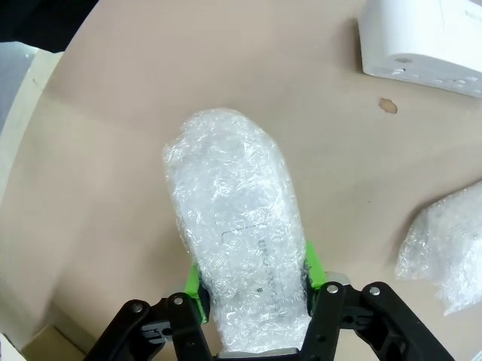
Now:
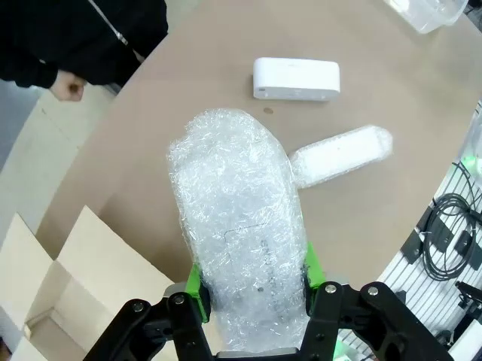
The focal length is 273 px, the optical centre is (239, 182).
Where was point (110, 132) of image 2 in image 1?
[46, 144]
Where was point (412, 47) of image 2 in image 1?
out of view
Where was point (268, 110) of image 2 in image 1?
[388, 105]
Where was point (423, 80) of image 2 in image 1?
out of view
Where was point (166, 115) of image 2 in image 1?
[147, 106]
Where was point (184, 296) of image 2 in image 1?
on the gripper
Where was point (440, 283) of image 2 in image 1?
out of view
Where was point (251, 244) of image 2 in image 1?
moved
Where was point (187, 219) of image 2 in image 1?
moved
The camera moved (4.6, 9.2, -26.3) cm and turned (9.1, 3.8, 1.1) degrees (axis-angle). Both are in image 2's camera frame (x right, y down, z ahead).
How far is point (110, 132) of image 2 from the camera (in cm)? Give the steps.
In image 1: (46, 144)
Lens distortion: too large to triangulate
Estimated depth ~ 46.0 cm
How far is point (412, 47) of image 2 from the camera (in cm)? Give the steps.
In image 1: out of view, so can't triangulate
Estimated depth ~ 43.8 cm
